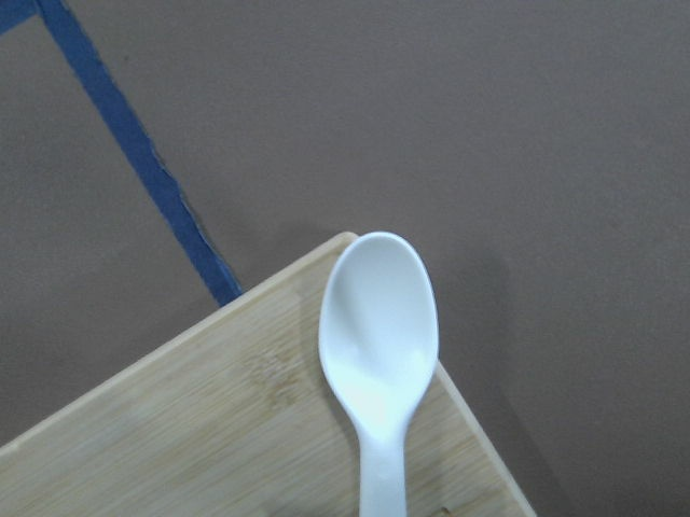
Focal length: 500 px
Where along the depth axis is the spot at pixel x=528, y=394, counting from the camera? Give it in cm.
Answer: about 16.5 cm
Note to self: check how much farther the spot at pixel x=151, y=155 is from the camera than the spot at pixel x=364, y=447. Give it in cm.
Answer: about 2.4 cm
What's the spatial distance between the spot at pixel x=193, y=70 and the spot at pixel x=577, y=113? Give it in cm.
Answer: about 12.3 cm
Depth to the spot at pixel x=577, y=113, please. Give it in cm.
Answer: about 16.0 cm
Find the distance between the spot at pixel x=193, y=70 and the camera. Give it in cm.
Answer: about 15.7 cm
From this vantage point, how far off is the spot at pixel x=442, y=431? Give it in cm.
Answer: about 14.8 cm
How far off is the spot at pixel x=528, y=394 from the spot at pixel x=29, y=306? Give it in cm.
Answer: about 16.4 cm
Estimate depth: the spot at pixel x=29, y=306. Give it in cm.
Answer: about 16.0 cm
